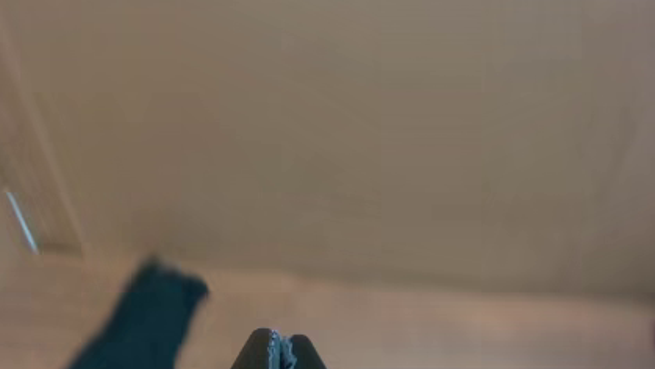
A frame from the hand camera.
distance from camera to pixel [460, 293] (cm)	86
pixel [307, 240] farther than pixel [477, 127] by (cm)	14
viewer distance to pixel [347, 263] (cm)	85
sensor-to-pixel [327, 225] distance (cm)	80
pixel [391, 188] z distance from camera (cm)	75
camera-to-pixel [250, 161] distance (cm)	72
pixel [391, 188] → pixel [460, 293] length (cm)	24
